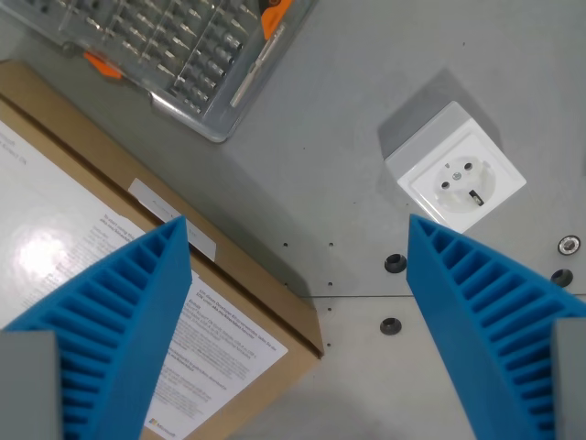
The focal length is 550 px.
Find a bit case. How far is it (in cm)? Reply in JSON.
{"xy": [174, 46], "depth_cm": 35.6}
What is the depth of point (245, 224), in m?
0.429
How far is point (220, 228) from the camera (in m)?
0.431
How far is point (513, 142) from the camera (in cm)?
40.3
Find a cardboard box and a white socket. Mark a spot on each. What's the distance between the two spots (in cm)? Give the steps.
Cardboard box: at (302, 335), depth ~ 40.7 cm
White socket: at (455, 170), depth ~ 37.1 cm
Gap in the image plane ~ 15.6 cm
Depth gap = 40.7 - 37.1 = 3.6 cm
Distance = sqrt(gap in the image plane**2 + depth gap**2) = sqrt(15.6**2 + 3.6**2) = 16.0 cm
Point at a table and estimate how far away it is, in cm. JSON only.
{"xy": [339, 156], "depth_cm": 40.6}
